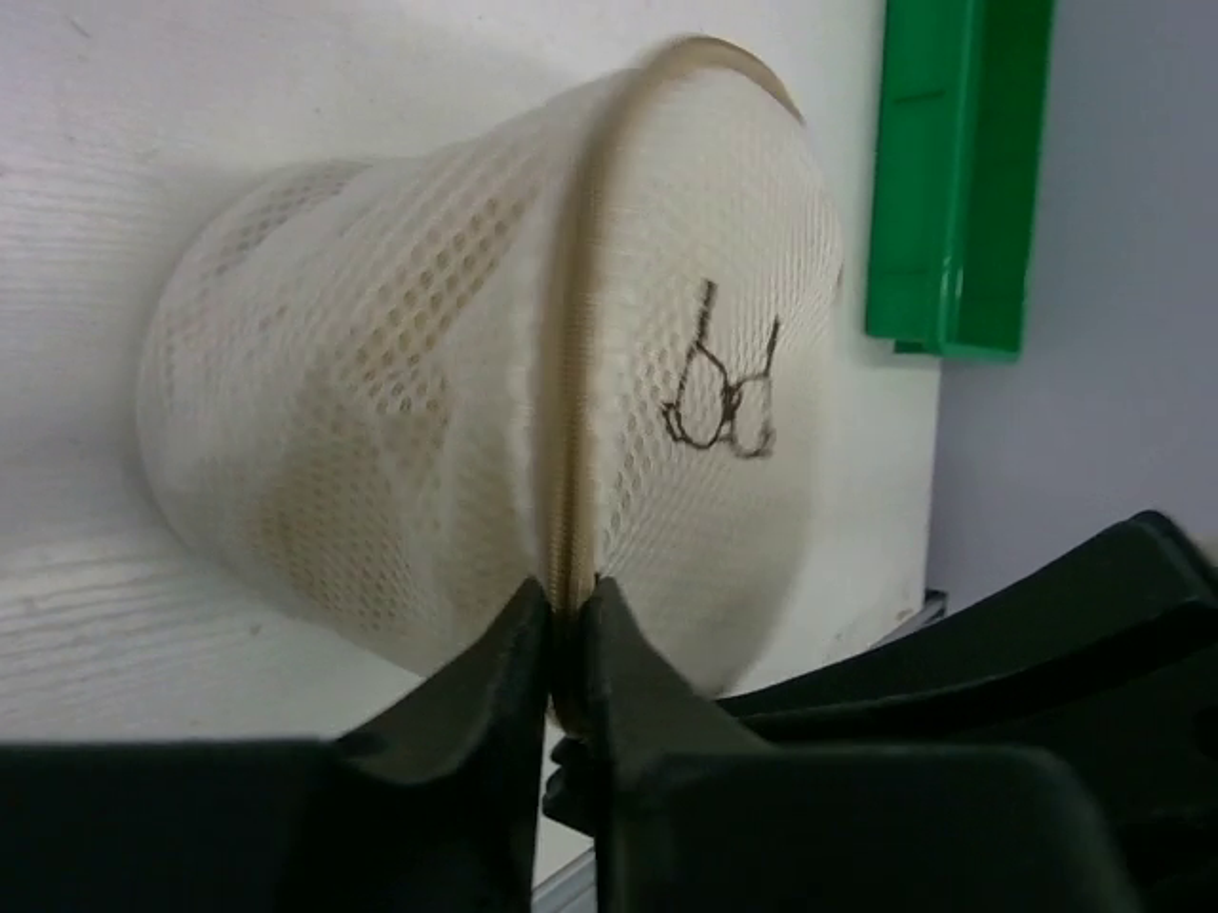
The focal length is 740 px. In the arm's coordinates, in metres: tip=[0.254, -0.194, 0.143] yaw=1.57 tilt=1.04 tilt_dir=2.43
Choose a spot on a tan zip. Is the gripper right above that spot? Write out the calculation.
Tan zip: pixel (564, 446)
Going straight down, the gripper lands at: (277, 500)
Error right in the picture ~ -0.013 m, after correcting for the viewing angle (in raw pixels, the point is right of the landing spot)
Error up in the picture ~ 0.029 m
Picture right, in the arm's axes = (cos(yaw), sin(yaw)) = (cos(1.57), sin(1.57)) = (0.001, 1.000)
Picture up, in the arm's axes = (-sin(yaw), cos(yaw)) = (-1.000, 0.001)
Move = error right * picture right + error up * picture up = -0.013 * (0.001, 1.000) + 0.029 * (-1.000, 0.001) = (-0.029, -0.013) m
Target = tip + move = (0.254, -0.194) + (-0.029, -0.013) = (0.225, -0.207) m
Length of the move = sqrt((-0.029)**2 + (-0.013)**2) = 0.032 m
Lined up (within 0.02 m)? 0.032 >= 0.02, so no
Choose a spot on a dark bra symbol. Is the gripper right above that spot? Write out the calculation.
Dark bra symbol: pixel (750, 394)
Going straight down, the gripper lands at: (277, 500)
Error right in the picture ~ 0.047 m
Error up in the picture ~ 0.037 m
Picture right, in the arm's axes = (cos(yaw), sin(yaw)) = (cos(1.57), sin(1.57)) = (0.001, 1.000)
Picture up, in the arm's axes = (-sin(yaw), cos(yaw)) = (-1.000, 0.001)
Move = error right * picture right + error up * picture up = 0.047 * (0.001, 1.000) + 0.037 * (-1.000, 0.001) = (-0.037, 0.047) m
Target = tip + move = (0.254, -0.194) + (-0.037, 0.047) = (0.217, -0.147) m
Length of the move = sqrt((-0.037)**2 + 0.047**2) = 0.060 m
Lined up (within 0.02 m)? 0.060 >= 0.02, so no
